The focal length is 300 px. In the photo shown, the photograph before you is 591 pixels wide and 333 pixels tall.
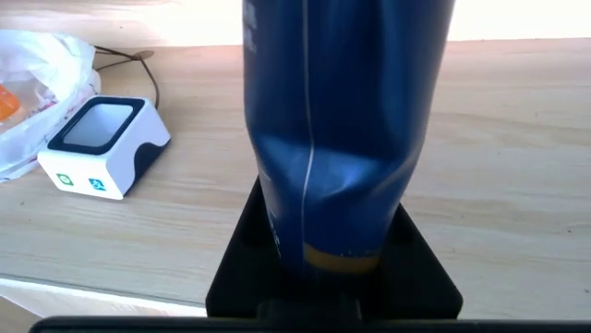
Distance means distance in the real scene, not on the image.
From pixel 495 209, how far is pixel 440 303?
27.9 cm

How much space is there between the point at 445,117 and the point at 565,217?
16.5 centimetres

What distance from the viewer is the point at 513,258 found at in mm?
260

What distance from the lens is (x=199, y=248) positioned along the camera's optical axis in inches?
11.76

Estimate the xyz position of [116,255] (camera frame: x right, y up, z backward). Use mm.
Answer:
(-179, -89, -303)

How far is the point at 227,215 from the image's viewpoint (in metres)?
0.322

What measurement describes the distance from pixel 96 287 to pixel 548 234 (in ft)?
1.374

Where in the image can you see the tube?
(342, 129)

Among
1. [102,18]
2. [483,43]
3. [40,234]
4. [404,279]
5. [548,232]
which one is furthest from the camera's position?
[102,18]

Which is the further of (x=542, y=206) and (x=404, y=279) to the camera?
(x=542, y=206)

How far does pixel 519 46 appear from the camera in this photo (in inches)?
18.91

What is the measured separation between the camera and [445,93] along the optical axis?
1.377 feet

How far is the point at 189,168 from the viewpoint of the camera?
377 millimetres

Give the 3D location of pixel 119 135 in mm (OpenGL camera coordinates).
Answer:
(-195, 36, -336)

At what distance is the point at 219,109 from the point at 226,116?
2.3 cm

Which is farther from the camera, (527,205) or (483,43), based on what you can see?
(483,43)

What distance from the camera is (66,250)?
12.40 inches

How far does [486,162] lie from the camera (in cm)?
33.3
